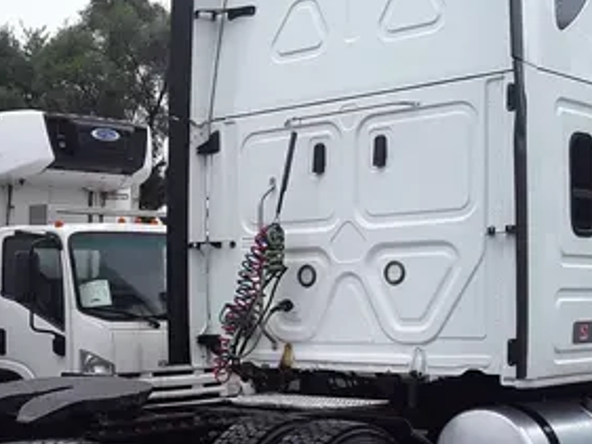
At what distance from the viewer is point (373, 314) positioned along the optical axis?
6220mm

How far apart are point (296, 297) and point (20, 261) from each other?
323cm

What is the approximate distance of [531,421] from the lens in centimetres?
602

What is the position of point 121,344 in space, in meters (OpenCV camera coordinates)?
(-1.40, 0.97, 8.56)

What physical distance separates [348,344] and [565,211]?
1.40 meters

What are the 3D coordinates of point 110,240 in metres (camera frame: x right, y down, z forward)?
(-1.57, 0.16, 9.12)

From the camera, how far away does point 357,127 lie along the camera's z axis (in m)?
6.42

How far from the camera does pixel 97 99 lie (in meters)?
28.4

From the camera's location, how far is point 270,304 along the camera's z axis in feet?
21.5

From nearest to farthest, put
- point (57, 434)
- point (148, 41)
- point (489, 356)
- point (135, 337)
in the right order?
point (57, 434) < point (489, 356) < point (135, 337) < point (148, 41)

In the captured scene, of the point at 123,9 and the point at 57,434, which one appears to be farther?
the point at 123,9

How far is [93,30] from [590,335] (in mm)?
25412

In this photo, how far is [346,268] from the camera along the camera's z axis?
6363mm

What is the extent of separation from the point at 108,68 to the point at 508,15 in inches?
923

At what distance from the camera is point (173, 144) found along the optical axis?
6.97 m

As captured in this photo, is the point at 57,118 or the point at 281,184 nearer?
the point at 281,184

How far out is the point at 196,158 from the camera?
275 inches

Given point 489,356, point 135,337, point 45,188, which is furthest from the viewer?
point 45,188

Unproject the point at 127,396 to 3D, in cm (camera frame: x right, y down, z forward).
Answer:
(-75, 78, 475)

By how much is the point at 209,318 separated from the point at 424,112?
1.88 metres

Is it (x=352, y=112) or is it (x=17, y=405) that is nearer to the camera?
(x=17, y=405)

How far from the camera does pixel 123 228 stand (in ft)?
30.5

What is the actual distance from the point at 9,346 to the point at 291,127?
388 cm
